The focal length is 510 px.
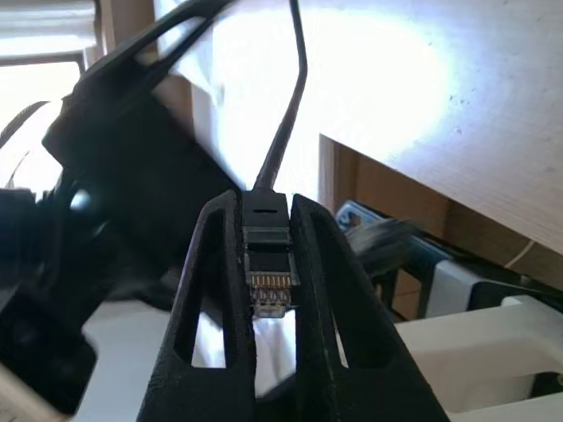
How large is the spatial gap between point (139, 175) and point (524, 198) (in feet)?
1.14

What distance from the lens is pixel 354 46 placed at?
0.64 metres

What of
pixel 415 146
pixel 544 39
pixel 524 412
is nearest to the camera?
pixel 524 412

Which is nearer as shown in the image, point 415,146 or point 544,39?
point 544,39

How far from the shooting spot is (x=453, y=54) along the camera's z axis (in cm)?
49.6

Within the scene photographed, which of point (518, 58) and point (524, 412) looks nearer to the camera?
point (524, 412)

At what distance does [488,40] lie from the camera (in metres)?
0.46

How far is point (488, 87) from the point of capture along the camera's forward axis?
46.5cm

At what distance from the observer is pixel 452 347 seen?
417mm

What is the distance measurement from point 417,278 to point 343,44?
30.2cm

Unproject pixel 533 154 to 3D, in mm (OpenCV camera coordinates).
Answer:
(198, -44, 433)

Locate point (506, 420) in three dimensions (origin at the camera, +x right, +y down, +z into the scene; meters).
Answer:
(0.141, 0.133, 0.338)

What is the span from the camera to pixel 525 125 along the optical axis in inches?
17.20

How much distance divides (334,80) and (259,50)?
253 mm

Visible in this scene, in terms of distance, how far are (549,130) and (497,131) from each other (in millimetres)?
50

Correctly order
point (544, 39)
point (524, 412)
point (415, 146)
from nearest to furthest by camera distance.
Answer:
point (524, 412)
point (544, 39)
point (415, 146)

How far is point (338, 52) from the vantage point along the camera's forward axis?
0.67 metres

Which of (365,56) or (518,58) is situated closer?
(518,58)

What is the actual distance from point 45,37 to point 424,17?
2629mm

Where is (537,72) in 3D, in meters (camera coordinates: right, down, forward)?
(0.194, -0.106, 0.418)

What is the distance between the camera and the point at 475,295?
0.54 metres

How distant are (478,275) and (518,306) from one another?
70mm

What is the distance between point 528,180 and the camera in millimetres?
441
